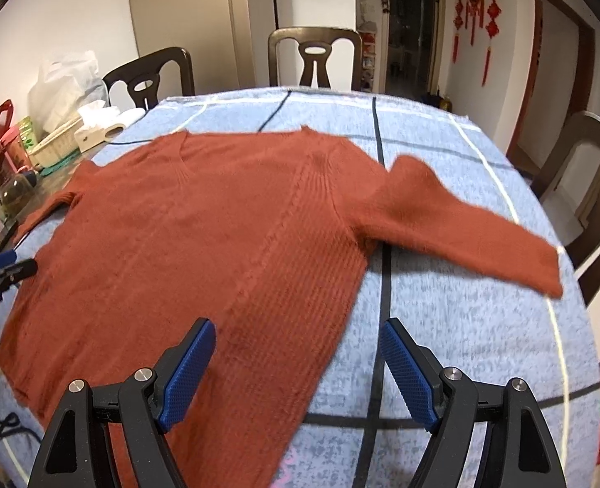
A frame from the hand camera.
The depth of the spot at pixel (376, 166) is 248 mm.
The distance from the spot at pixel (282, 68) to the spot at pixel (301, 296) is 1222 mm.
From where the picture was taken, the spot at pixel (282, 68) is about 1009 mm away.
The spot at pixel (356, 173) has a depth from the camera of 237 mm.
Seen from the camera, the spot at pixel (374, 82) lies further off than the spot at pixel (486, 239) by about 2481 mm.
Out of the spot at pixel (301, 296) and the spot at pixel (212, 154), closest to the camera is the spot at pixel (301, 296).
